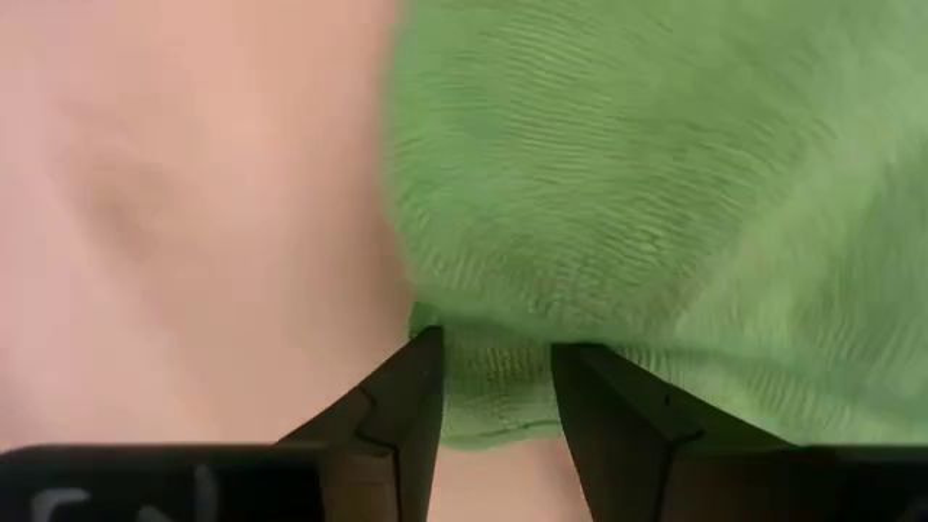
vertical offset of the green towel at 659,151 from the tool axis in the gripper's own frame (mm)? Tell me briefly.
44 millimetres up in the wrist view.
Looking at the image, does the green towel at 659,151 sit to the right of the end effector? Answer yes or no.
Yes
Looking at this photo, what's the depth of the green towel at 659,151 (mm)? Answer in a sentence.
The green towel at 659,151 sits about 92 millimetres away.
